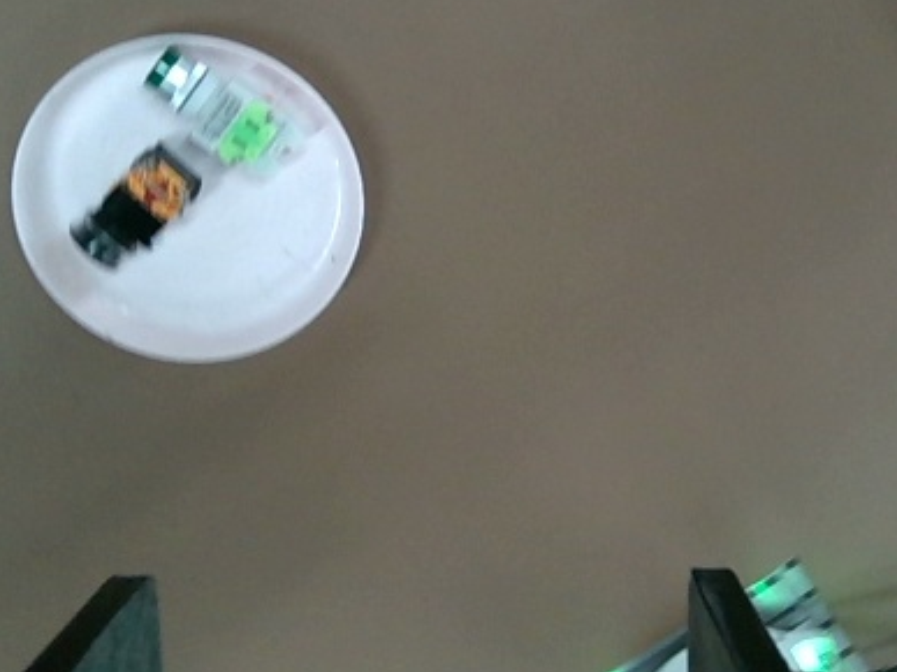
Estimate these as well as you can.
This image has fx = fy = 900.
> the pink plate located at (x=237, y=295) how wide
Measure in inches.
roughly 7.4 inches
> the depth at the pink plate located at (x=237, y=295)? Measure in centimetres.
roughly 53.4 centimetres
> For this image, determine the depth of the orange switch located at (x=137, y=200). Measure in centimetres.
roughly 48.8 centimetres
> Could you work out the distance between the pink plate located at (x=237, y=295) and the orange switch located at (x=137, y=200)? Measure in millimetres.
roughly 82 millimetres
